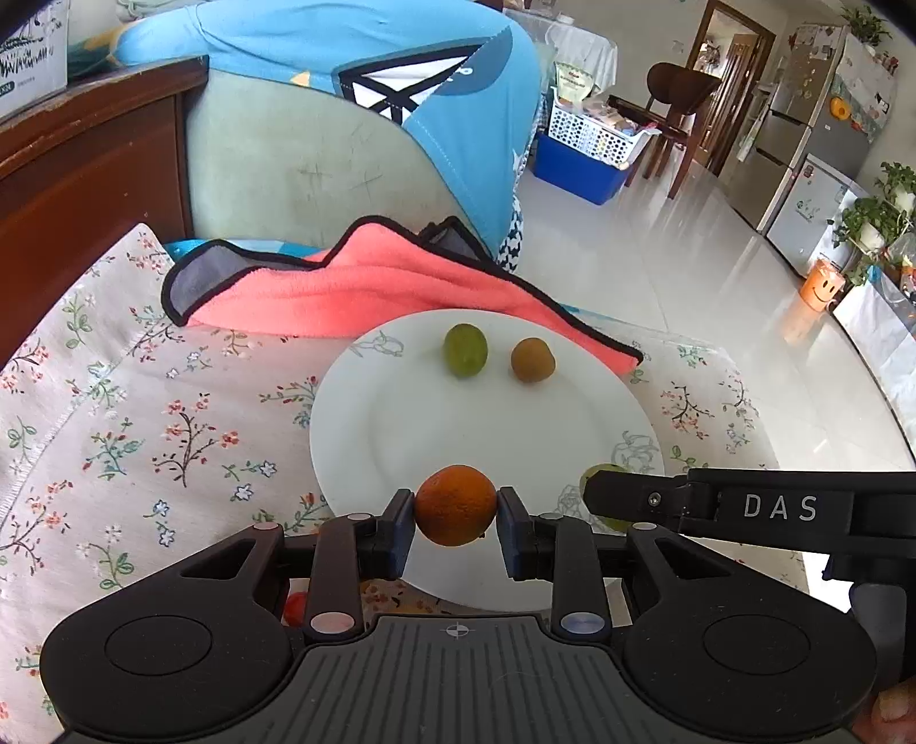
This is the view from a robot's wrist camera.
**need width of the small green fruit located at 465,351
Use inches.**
Roughly 1.1 in.

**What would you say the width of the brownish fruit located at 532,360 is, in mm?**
Roughly 28 mm.

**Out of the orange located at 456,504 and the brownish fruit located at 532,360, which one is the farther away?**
The brownish fruit.

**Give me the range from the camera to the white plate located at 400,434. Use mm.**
Roughly 230 mm.

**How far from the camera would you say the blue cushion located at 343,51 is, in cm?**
Roughly 23.7 cm.

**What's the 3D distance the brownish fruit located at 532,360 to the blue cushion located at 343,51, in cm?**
Roughly 27.5 cm.

